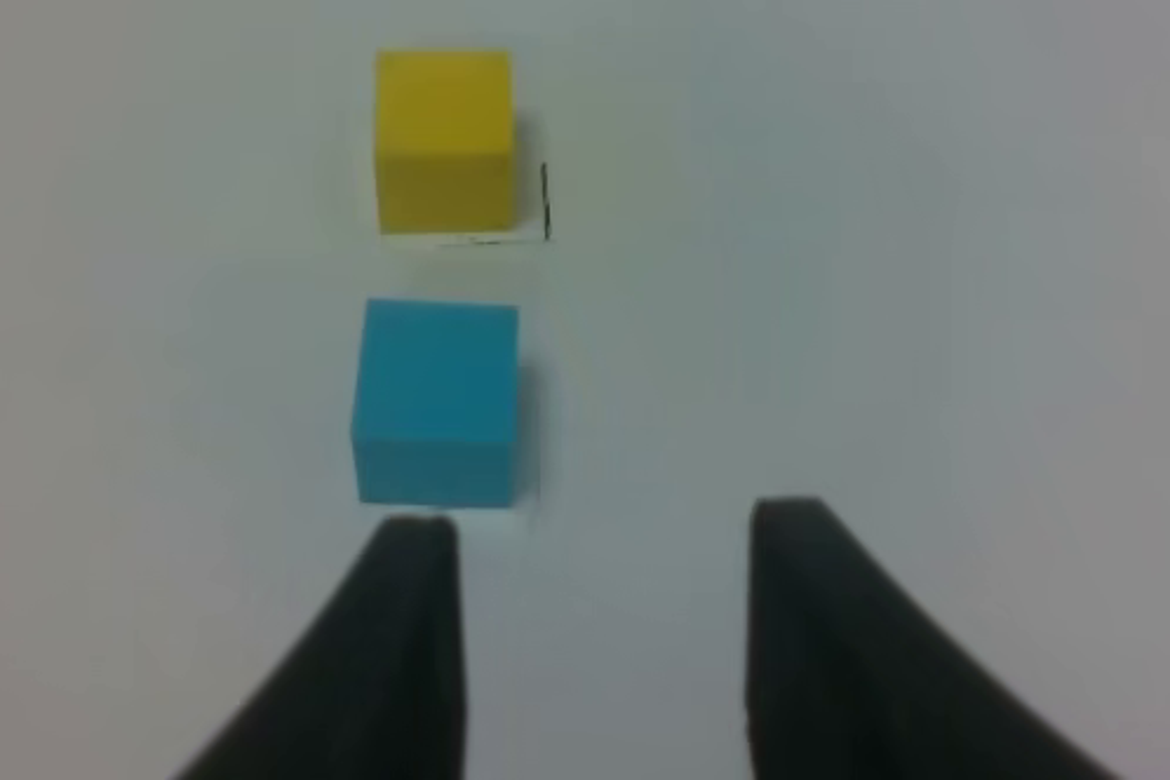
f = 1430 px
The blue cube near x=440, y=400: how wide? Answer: ~1.6 in
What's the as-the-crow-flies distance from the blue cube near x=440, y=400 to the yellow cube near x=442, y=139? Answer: ~3.3 in
